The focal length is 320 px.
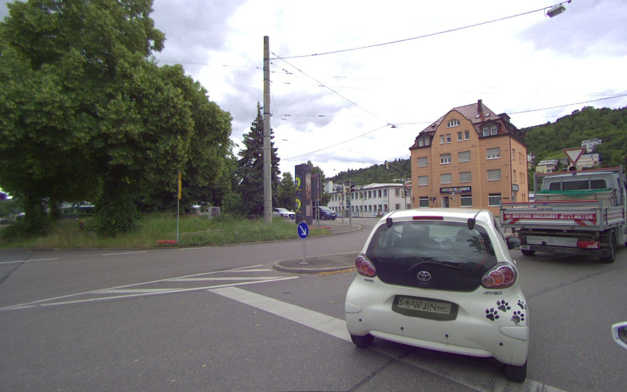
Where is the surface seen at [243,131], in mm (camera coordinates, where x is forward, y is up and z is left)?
(32353, 6455, 7288)

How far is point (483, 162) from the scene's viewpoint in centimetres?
4950

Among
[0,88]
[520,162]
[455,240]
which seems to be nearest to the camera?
[455,240]

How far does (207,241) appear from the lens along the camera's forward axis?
15472mm

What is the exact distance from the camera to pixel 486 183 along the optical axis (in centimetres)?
4925

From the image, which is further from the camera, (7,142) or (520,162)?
(520,162)

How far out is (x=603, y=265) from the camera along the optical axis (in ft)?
24.0

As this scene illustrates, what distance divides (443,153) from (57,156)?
5053cm

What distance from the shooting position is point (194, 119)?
738 inches

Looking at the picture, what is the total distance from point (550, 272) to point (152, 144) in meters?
16.0

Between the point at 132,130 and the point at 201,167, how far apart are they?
5.57m

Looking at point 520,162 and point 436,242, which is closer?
point 436,242

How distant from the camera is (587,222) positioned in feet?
23.5

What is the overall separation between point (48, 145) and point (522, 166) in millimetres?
64002

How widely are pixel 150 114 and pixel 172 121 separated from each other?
1089 millimetres

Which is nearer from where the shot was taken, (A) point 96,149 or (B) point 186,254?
(B) point 186,254

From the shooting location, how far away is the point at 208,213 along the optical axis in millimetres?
32718

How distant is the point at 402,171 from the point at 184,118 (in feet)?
89.7

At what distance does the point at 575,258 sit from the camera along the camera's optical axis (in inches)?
306

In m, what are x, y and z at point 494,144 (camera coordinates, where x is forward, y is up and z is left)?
(48.50, 7.87, -26.96)

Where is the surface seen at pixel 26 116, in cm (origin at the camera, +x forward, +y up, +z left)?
(1281, 313, 1152)

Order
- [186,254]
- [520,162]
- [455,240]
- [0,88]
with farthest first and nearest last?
[520,162]
[0,88]
[186,254]
[455,240]

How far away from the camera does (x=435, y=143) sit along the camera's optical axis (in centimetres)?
5426
